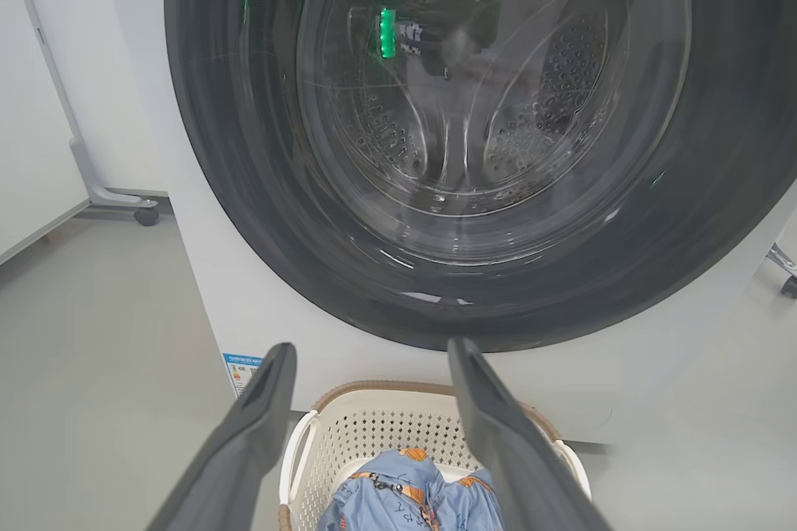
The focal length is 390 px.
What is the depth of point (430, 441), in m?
0.523
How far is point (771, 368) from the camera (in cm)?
72.3
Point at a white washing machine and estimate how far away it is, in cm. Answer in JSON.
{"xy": [508, 172], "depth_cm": 38.7}
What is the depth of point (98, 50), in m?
0.799
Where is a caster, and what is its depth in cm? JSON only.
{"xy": [145, 214], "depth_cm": 104.1}
